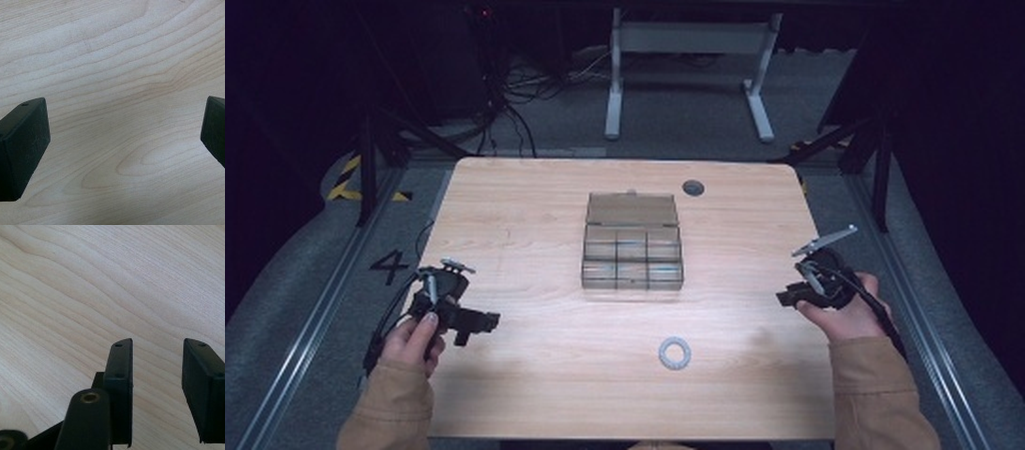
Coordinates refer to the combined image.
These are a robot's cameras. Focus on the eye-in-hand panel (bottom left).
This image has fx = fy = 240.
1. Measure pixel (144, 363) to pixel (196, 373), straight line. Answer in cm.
roughly 9.5 cm
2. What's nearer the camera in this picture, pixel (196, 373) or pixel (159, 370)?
pixel (196, 373)
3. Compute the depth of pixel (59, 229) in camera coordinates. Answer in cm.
roughly 20.2 cm
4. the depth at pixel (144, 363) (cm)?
roughly 17.8 cm
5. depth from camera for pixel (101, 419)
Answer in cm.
roughly 6.1 cm
